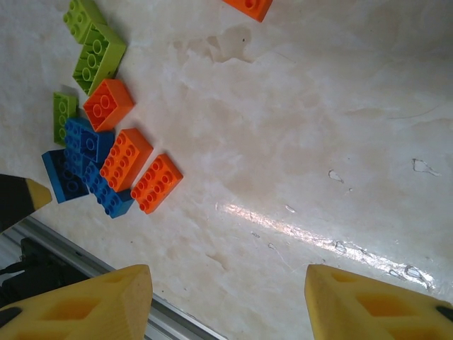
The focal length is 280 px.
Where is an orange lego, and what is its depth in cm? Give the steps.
Location: (163, 176)
Edges: (144, 174), (167, 194)
Size in pixels = sqrt((167 - 144)**2 + (194 - 174)**2) = 30 px
Real size ~ 3.1 cm
Depth = focal length * real size / size in pixels = 280 * 3.1 / 30 = 28.9 cm
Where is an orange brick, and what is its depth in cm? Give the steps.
Location: (110, 102)
Edges: (93, 92), (121, 118)
Size in pixels = sqrt((121 - 93)**2 + (118 - 92)**2) = 38 px
Real size ~ 3.7 cm
Depth = focal length * real size / size in pixels = 280 * 3.7 / 38 = 27.3 cm
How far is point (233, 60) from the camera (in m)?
0.220
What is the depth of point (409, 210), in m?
0.180
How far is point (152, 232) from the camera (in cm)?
31.0
